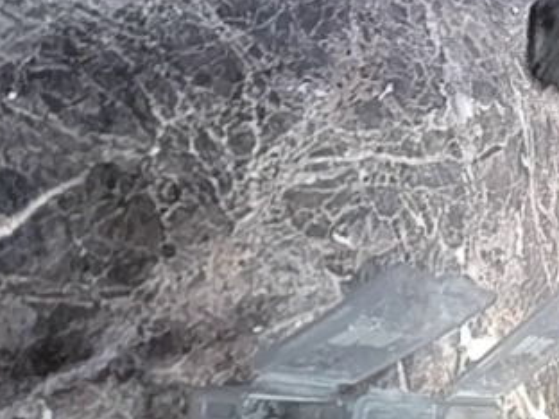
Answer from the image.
the surface at (490, 244) further than 100 mm from cam
(Y/N)
Y.
I'd like to know which is nearer the camera: the surface at (18, 228) or the surface at (447, 360).
The surface at (18, 228).
How much extra distance from the camera does the surface at (167, 59) have compared with the surface at (77, 353)?
24 mm.
The surface at (421, 142) — depth?
186 mm.
need distance the surface at (167, 59) to the surface at (330, 217)
57 mm.
Camera distance of the surface at (330, 217)?
157 mm.
